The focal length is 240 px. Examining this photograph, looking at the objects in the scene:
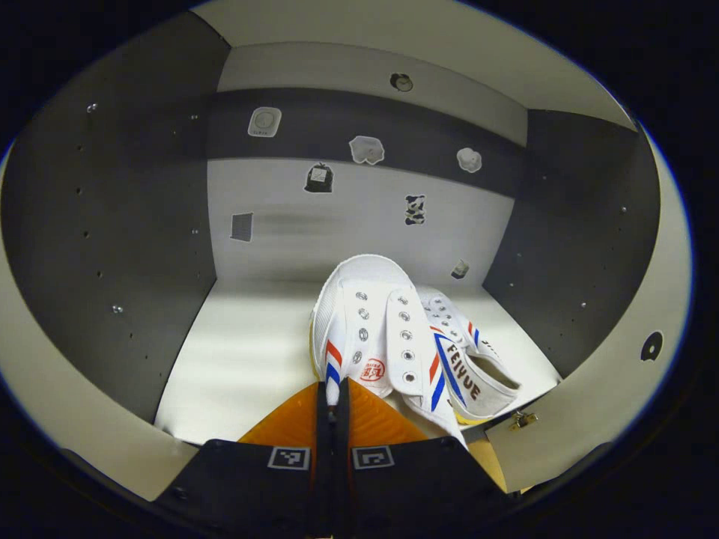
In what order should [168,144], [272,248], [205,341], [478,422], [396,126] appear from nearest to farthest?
[168,144] < [478,422] < [205,341] < [396,126] < [272,248]

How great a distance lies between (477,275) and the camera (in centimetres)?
46.8

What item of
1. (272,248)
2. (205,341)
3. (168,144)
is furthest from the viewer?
(272,248)

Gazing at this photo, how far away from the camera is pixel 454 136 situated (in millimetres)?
300

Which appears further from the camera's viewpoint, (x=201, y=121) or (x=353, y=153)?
(x=353, y=153)

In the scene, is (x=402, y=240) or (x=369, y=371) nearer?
(x=369, y=371)

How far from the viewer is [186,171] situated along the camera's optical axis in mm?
197

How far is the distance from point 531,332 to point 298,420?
41.8cm

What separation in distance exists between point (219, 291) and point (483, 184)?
18.98 inches

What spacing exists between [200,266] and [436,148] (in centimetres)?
39.4

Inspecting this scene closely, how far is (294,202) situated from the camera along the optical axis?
315 mm

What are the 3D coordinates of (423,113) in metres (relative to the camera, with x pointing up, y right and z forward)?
(0.259, 0.102, 0.272)

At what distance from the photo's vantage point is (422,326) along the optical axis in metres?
0.168

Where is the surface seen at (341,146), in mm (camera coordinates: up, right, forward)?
(189, -20, 284)

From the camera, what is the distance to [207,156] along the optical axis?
244mm

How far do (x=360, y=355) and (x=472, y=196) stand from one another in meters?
0.355

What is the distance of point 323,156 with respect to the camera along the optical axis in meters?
0.287

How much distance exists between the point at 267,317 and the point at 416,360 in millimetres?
226

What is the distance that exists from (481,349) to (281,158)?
360mm

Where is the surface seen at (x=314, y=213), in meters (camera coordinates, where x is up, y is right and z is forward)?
(0.092, -0.064, 0.331)

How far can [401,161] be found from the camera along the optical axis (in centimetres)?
31.2

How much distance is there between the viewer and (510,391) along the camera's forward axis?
152 millimetres
